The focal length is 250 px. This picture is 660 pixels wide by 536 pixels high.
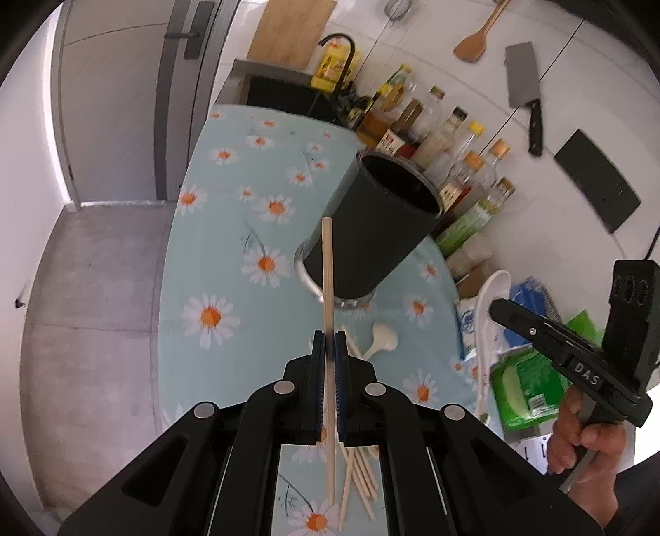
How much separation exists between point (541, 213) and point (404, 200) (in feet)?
0.969

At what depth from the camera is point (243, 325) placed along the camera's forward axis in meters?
0.258

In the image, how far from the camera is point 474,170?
0.373 meters

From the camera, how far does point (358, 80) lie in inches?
34.51

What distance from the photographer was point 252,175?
392 millimetres

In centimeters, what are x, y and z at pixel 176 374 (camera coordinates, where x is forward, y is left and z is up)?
(19.9, 15.0, -9.6)

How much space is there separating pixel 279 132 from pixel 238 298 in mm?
428

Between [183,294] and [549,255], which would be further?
[549,255]

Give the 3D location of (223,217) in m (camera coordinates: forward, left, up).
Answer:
(0.322, 0.149, 0.081)

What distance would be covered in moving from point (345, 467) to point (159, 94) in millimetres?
1375

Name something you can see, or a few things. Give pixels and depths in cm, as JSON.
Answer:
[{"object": "spoon", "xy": [491, 297], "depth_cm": 16.5}, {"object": "daisy cloth", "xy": [215, 247], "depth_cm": 29.3}, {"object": "black holder", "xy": [371, 231], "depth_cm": 22.9}]

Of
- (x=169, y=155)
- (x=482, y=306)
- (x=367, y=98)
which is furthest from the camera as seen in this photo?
(x=169, y=155)

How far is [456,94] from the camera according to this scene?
0.469m

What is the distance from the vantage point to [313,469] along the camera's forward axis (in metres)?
0.200

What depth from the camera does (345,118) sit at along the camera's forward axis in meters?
0.732

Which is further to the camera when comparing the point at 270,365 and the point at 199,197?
the point at 199,197

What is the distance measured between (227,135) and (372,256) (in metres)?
0.410

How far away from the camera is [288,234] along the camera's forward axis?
353mm
